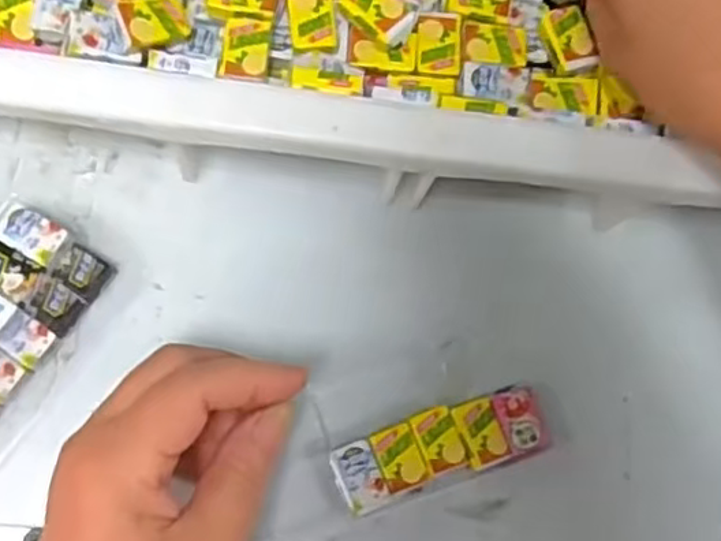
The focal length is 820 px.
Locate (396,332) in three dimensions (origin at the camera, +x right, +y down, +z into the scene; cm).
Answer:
(1.5, 2.6, 33.7)

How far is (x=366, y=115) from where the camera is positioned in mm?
283

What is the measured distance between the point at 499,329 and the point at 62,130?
0.660ft

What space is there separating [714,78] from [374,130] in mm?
111

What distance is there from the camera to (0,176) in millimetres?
336

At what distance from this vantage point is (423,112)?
0.944 feet

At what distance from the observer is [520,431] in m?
0.322

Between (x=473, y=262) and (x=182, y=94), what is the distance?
0.450 ft

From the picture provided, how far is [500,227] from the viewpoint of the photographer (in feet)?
1.125

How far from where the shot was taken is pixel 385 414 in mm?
328

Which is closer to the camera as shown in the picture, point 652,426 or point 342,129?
point 342,129

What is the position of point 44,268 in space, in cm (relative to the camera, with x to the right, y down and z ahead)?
(-12.1, -0.1, 31.0)

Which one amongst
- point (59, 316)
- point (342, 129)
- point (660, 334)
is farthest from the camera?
point (660, 334)

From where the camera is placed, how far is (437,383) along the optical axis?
0.334 meters

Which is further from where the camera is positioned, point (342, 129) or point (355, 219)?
point (355, 219)

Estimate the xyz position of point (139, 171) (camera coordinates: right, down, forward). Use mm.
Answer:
(-93, -42, 343)

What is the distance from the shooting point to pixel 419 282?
0.341 metres

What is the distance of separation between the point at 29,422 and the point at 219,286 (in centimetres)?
9.1

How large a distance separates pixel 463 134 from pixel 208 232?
0.386ft

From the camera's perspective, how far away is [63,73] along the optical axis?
278mm

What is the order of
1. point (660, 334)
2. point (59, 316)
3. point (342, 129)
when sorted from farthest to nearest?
point (660, 334), point (59, 316), point (342, 129)

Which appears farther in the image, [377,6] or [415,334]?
[415,334]

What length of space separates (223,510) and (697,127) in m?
0.202
